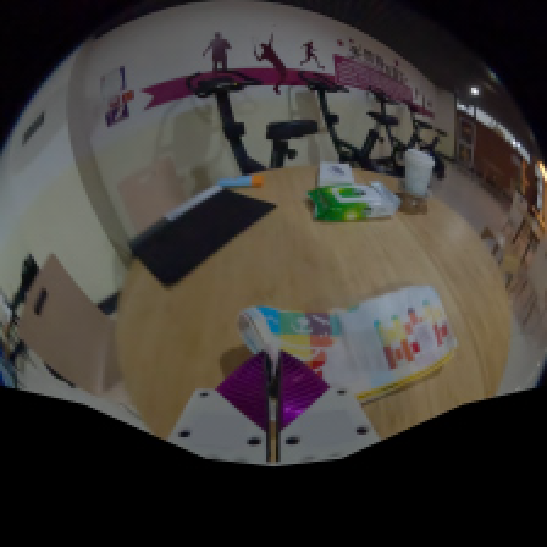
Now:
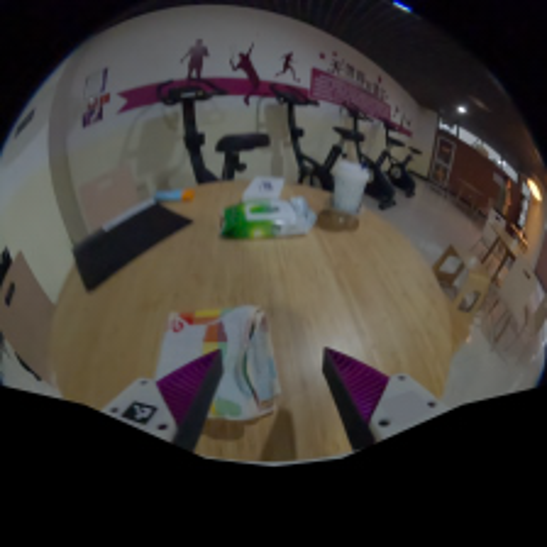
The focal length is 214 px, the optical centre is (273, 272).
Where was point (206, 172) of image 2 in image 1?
[250, 161]
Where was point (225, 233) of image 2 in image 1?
[320, 215]
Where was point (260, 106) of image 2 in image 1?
[290, 94]
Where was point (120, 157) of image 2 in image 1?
[154, 153]
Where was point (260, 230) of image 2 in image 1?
[353, 213]
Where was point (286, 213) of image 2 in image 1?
[373, 196]
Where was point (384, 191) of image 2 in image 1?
hidden
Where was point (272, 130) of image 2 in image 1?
[305, 118]
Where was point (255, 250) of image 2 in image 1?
[353, 232]
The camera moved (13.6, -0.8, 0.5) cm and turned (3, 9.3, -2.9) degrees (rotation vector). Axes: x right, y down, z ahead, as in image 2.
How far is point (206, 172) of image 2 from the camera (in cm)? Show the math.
In image 1: (250, 161)
Lens distortion: too large to triangulate
Depth by eye: about 135.1 cm
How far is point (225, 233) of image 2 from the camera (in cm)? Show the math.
In image 1: (320, 215)
Lens distortion: small
Corrected for the turn = (320, 215) rotated by (-3, -9.3, 2.9) degrees = (287, 229)
Disparity in x = 287 - 225 = 62 px
Pixels from centre = 287 - 273 = 14 px
Depth = (focal length * move right - pixels from centre * move ahead) / disparity = (214 * 13.6 - 14 * 0.5) / 62 = (2910.4 - 7) / 62 = 2903.4 / 62 = 46.8 cm
